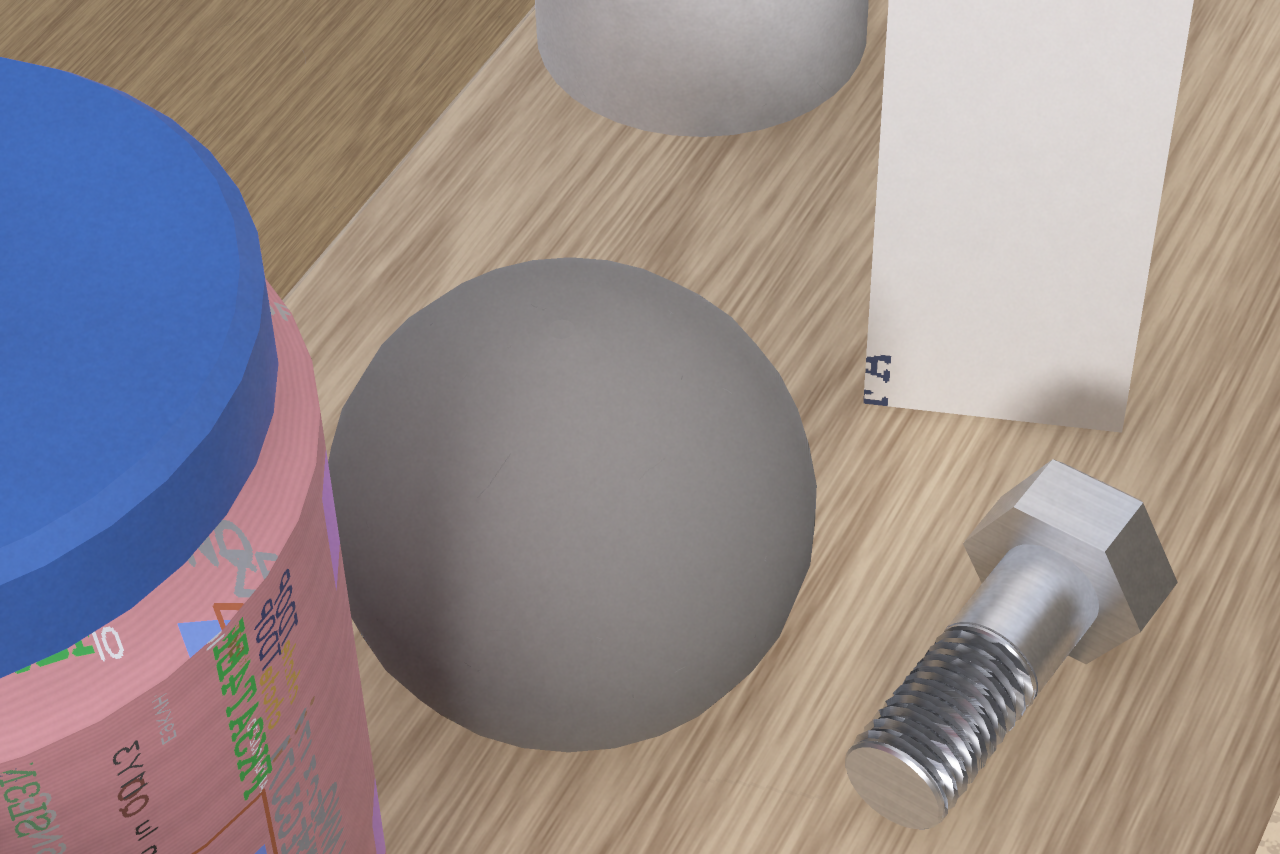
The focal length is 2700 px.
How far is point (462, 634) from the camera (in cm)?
34.1
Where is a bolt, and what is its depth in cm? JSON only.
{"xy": [1012, 636], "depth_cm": 36.7}
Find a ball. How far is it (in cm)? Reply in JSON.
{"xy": [571, 504], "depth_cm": 33.4}
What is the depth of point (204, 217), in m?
0.251
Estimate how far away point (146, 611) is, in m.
0.239
